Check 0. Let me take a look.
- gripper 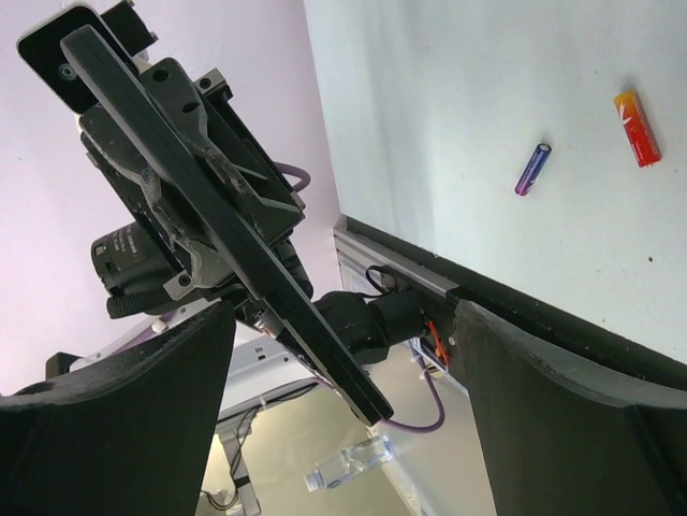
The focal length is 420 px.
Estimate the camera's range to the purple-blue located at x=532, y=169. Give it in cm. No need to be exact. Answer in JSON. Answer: {"result_cm": 31}
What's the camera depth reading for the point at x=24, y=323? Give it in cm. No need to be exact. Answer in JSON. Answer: {"result_cm": 66}
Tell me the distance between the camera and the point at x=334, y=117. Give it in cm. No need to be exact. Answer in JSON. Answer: {"result_cm": 66}
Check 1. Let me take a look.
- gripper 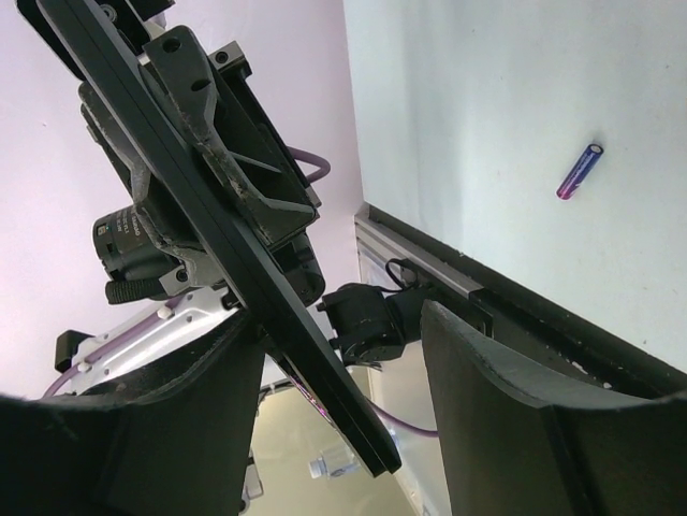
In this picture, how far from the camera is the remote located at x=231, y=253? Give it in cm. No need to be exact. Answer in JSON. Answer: {"result_cm": 11}
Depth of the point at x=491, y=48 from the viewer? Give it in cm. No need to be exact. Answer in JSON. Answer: {"result_cm": 34}
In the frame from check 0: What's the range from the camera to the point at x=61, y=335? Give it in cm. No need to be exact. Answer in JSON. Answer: {"result_cm": 69}
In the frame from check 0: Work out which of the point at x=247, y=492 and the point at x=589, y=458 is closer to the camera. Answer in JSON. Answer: {"result": "point at x=589, y=458"}
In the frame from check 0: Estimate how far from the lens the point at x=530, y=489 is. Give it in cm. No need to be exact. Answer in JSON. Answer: {"result_cm": 9}
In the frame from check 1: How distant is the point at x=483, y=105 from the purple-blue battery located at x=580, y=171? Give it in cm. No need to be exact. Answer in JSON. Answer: {"result_cm": 12}
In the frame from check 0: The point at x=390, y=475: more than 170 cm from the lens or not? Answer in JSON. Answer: {"result": false}
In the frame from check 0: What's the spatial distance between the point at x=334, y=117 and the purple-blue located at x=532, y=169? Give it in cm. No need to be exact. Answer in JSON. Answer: {"result_cm": 42}
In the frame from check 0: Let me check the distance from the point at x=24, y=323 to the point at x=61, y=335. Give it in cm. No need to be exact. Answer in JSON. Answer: {"result_cm": 6}
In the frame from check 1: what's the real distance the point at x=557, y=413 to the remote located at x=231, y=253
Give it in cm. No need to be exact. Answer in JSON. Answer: {"result_cm": 8}
